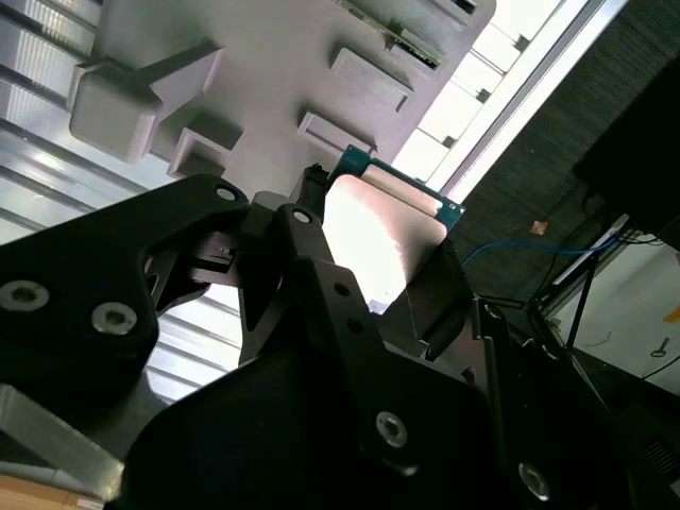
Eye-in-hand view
[INFO] camera-nearest of pixel (505, 121) and pixel (595, 72): pixel (505, 121)
[INFO] how much farther pixel (53, 221) is than pixel (332, 345) (centimeters): 28
[INFO] pixel (512, 16) depth (from camera) (centimeters): 27
[INFO] depth reading for pixel (617, 278) (centimeters): 125
